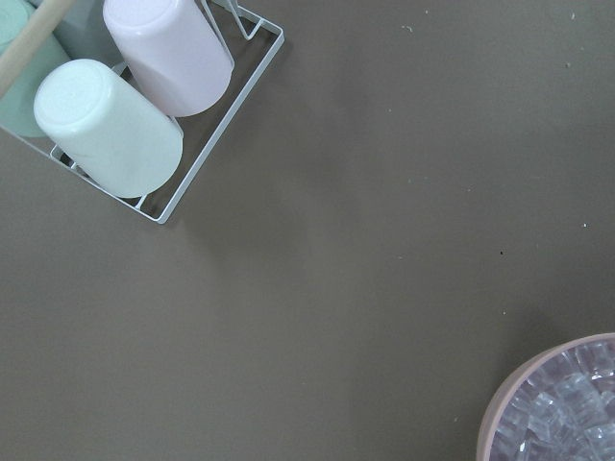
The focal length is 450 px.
is the point at (x=232, y=88) behind the point at (x=454, y=372) depth-wise
Yes
the depth at the point at (x=369, y=23)?
Roughly 45.8 centimetres
The point at (x=194, y=326): more than 90 centimetres from the lens or not?
No
What's the depth to the point at (x=589, y=248)?
Roughly 40.6 centimetres
How far from the camera would you say the point at (x=561, y=407) is?
Roughly 32.5 centimetres
What's the camera depth reading for the point at (x=198, y=433)?
Roughly 39.0 centimetres
Could you tell me how far apart the point at (x=369, y=23) and the point at (x=194, y=326) really are?
Roughly 34.7 centimetres
